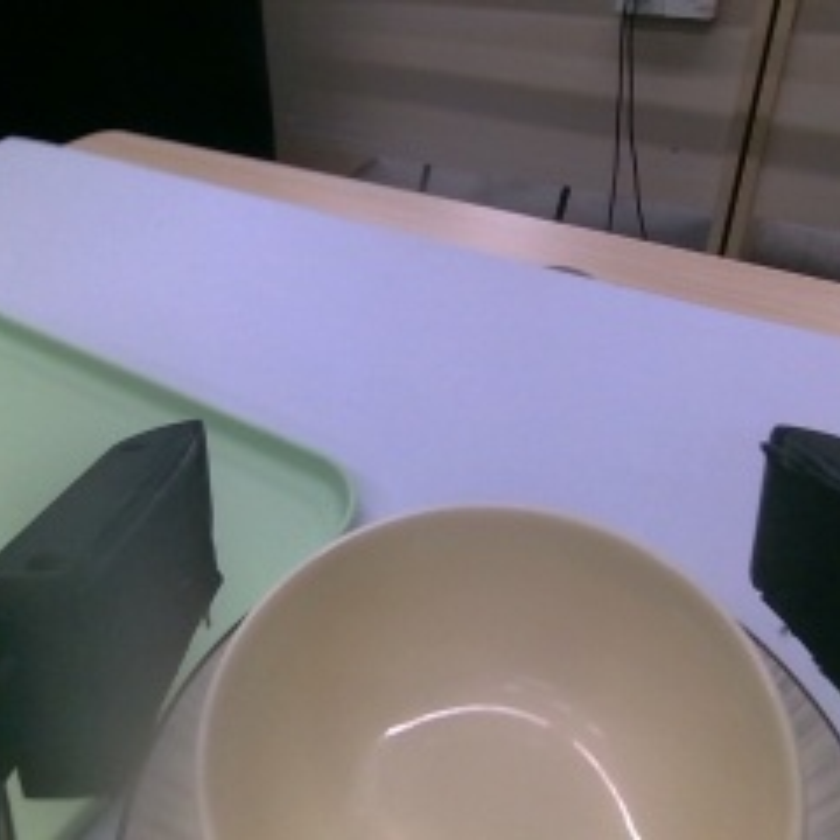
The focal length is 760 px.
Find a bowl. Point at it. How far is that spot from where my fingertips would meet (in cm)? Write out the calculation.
Where the fingertips would meet: at (475, 463), depth: about 11.2 cm
Bowl: at (484, 680), depth: about 21.5 cm
Forward = object depth - fingertip depth = 21.5 - 11.2 = 10.3 cm
Right of the fingertips: about 1.1 cm
Down from the fingertips: about 6.8 cm
Distance = sqrt(forward^2 + right^2 + down^2) = sqrt(10.3^2 + 1.1^2 + 6.8^2) = 12.4 cm
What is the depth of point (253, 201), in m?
0.55
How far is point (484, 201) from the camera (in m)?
1.78
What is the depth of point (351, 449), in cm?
33.4
